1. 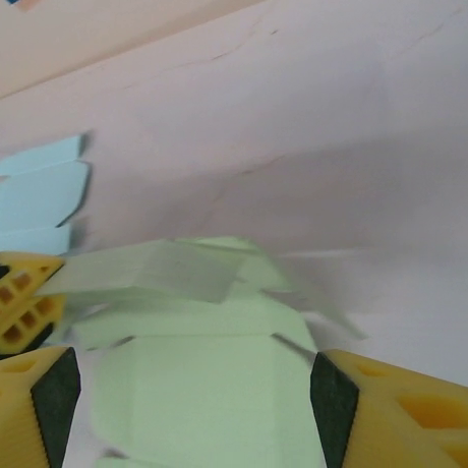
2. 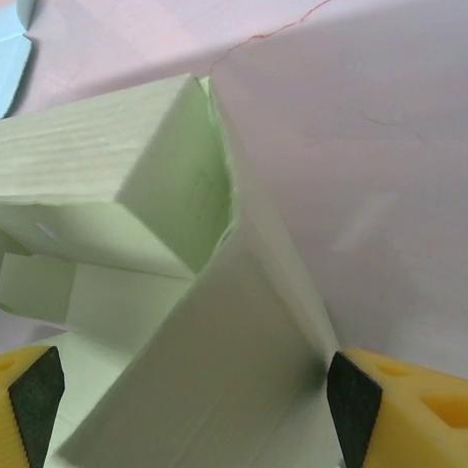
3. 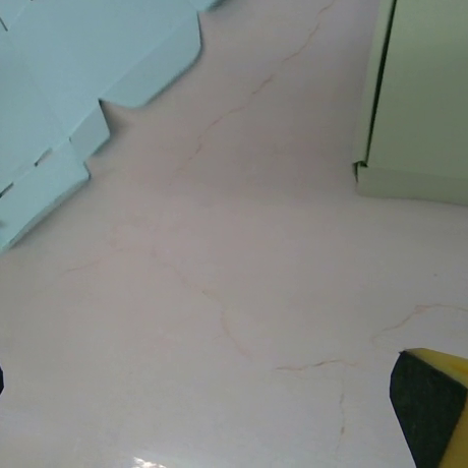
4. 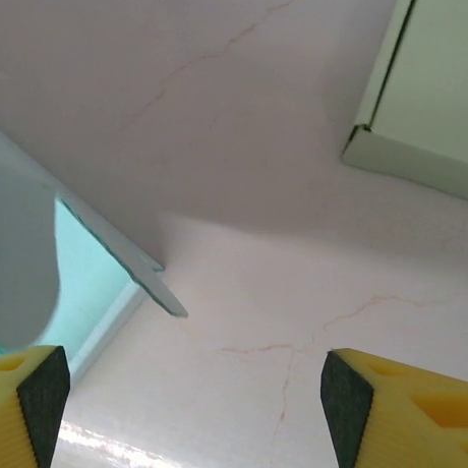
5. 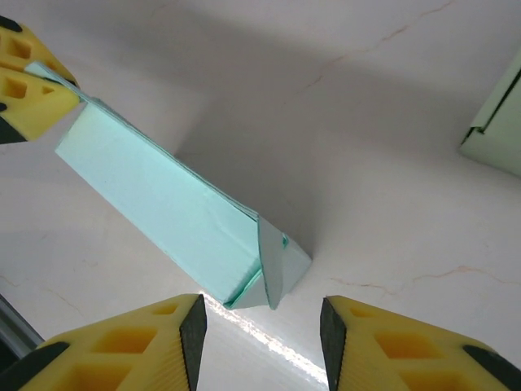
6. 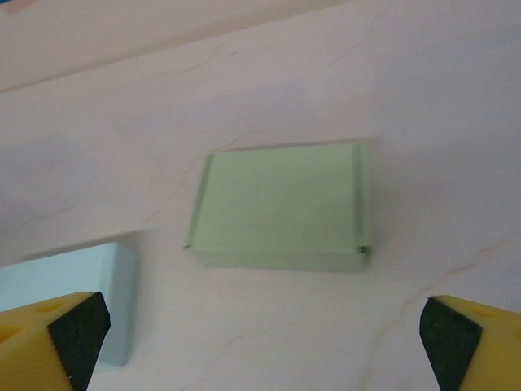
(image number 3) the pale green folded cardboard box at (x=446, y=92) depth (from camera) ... 18.3 centimetres
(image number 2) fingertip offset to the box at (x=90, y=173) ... Left 2.5 centimetres, up 4.1 centimetres, forward 1.9 centimetres
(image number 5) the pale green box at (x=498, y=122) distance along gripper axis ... 9.3 centimetres
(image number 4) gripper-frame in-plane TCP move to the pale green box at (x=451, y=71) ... Right 10.9 centimetres, up 5.4 centimetres
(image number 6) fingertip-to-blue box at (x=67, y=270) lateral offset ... Left 18.4 centimetres
